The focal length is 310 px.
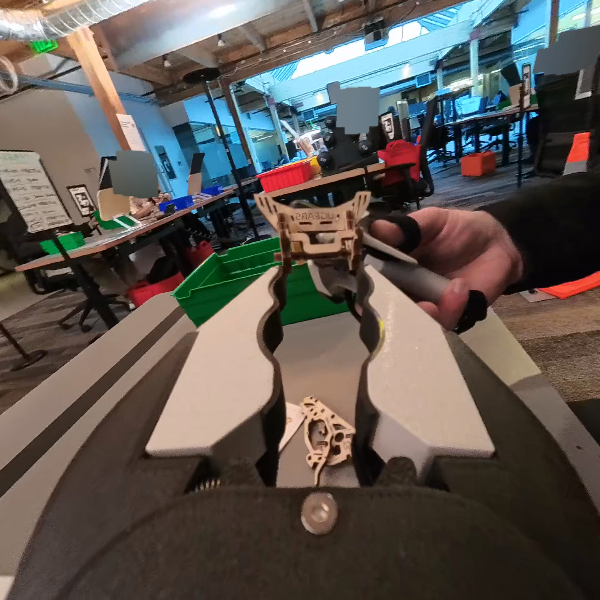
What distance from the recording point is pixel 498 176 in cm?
390.9

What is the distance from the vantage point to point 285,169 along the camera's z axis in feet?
5.580

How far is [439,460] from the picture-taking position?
0.059m

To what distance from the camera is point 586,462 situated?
0.202 m

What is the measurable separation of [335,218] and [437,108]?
2586mm

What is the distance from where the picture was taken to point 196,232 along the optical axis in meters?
3.427

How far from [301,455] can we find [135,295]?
282.1 cm

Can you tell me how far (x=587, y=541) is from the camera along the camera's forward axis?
1.80 inches

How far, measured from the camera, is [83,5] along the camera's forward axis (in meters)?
3.206

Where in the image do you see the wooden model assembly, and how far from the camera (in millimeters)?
(314,229), 141 millimeters

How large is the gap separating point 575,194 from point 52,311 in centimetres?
495.3

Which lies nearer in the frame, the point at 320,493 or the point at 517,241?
the point at 320,493

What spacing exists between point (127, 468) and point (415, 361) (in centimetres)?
6.8

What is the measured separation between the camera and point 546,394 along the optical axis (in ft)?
0.841

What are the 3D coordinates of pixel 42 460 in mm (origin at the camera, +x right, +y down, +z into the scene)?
(-304, 191, 395)

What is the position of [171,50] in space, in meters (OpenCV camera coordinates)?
(-1.501, -3.010, 3.809)

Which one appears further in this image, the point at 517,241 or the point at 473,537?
the point at 517,241

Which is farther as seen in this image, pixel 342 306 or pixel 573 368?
pixel 573 368
